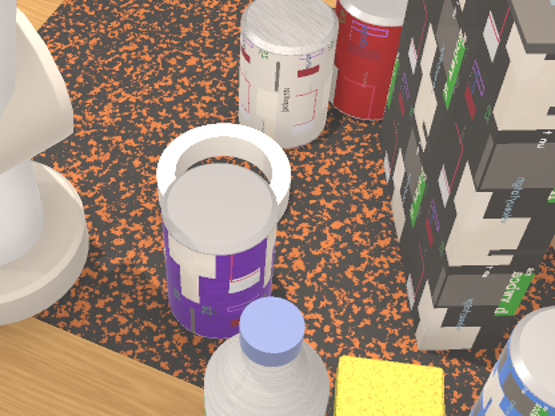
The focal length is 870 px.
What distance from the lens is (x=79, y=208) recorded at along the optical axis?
2.087ft

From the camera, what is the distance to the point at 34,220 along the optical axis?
0.599 metres

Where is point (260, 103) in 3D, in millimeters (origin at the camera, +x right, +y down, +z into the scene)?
(-13, -82, 690)

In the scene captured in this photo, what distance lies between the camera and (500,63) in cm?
43.9

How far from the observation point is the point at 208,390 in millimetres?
440

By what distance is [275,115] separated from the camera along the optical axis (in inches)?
27.31

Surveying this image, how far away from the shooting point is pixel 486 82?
46.2 cm

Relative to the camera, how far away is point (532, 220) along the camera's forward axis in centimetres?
50.6

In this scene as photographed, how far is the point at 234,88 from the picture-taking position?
77.1 cm

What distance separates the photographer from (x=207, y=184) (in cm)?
55.8
